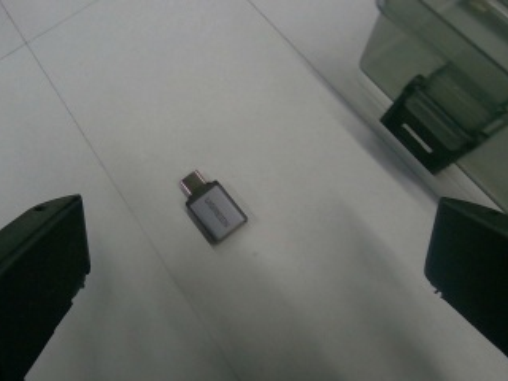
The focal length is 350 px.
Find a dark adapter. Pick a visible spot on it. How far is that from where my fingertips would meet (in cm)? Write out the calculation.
Where the fingertips would meet: pixel (250, 210), depth ≈ 11.2 cm
Dark adapter: pixel (218, 215), depth ≈ 12.0 cm
Ahead = object depth − fingertip depth = 12.0 − 11.2 = 0.8 cm
Right of the fingertips ≈ -1.1 cm
Down from the fingertips ≈ 0.2 cm
Straight-line distance = √(ahead² + right² + down²) = √(0.8² + (-1.1)² + 0.2²) = 1.4 cm
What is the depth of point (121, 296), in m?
0.121
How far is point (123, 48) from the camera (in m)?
0.151
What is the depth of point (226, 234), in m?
0.119
